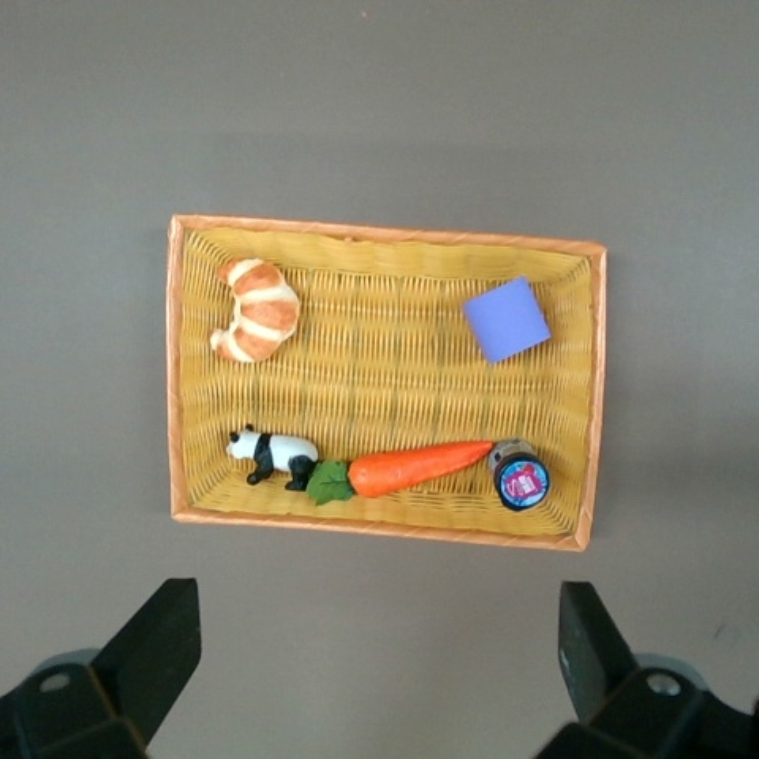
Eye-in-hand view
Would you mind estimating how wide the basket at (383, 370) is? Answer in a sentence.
The true width of the basket at (383, 370) is 27.8 cm.
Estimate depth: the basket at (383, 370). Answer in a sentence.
The z-distance from the camera to the basket at (383, 370) is 61.9 cm.
